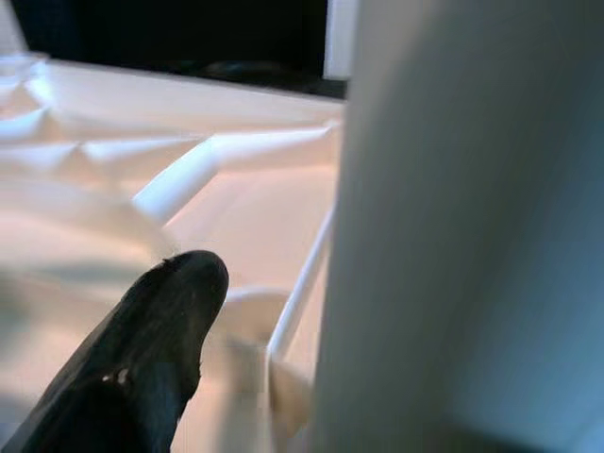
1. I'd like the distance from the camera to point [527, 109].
8.2 cm
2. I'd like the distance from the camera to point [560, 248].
6.7 cm
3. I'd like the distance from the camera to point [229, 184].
27.0 cm
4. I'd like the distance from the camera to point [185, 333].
7.4 cm
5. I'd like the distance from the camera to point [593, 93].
7.2 cm
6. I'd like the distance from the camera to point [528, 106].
8.1 cm
